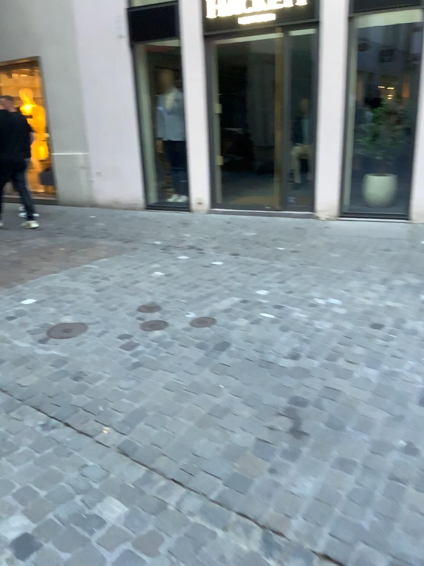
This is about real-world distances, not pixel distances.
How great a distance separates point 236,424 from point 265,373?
0.45 m

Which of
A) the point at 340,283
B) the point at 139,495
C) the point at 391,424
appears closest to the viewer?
the point at 139,495

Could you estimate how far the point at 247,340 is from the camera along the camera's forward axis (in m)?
2.85

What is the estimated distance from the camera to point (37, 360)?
2729mm

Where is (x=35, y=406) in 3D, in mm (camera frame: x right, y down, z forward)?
(-850, 628, 2281)

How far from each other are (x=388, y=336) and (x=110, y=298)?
2002 millimetres

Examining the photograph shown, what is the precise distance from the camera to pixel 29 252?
498 cm

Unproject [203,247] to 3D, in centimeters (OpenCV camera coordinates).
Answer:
(-8, -31, 495)

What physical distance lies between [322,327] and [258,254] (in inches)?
69.2

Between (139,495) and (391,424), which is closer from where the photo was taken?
(139,495)

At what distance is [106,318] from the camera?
128 inches

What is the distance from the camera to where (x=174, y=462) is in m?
1.89

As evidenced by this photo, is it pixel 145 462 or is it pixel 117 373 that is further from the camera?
pixel 117 373

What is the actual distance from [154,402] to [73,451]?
1.48 feet

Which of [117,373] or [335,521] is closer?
[335,521]

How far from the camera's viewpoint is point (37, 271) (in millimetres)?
4336

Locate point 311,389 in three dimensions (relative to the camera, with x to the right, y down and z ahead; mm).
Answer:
(495, 554, 2328)

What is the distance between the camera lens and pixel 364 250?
473 cm

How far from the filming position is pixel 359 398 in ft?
7.34

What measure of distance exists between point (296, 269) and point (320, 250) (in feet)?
2.42

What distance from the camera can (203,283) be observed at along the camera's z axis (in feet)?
12.6

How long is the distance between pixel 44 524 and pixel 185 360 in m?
1.19

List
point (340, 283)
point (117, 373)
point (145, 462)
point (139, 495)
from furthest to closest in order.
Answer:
point (340, 283) → point (117, 373) → point (145, 462) → point (139, 495)
